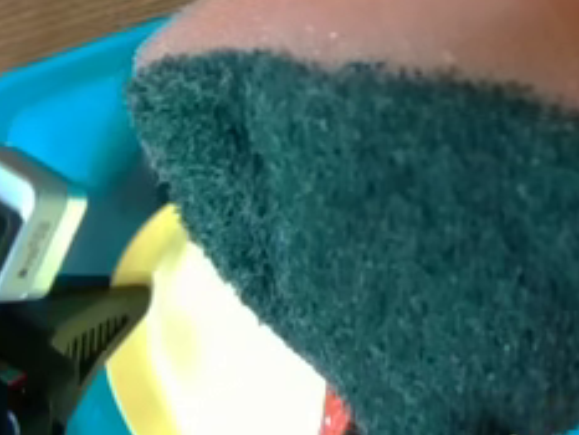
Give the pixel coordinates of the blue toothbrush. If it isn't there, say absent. absent
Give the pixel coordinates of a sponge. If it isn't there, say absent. (x=475, y=187)
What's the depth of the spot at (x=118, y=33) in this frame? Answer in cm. 39.6 centimetres
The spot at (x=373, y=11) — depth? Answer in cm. 6.4 centimetres
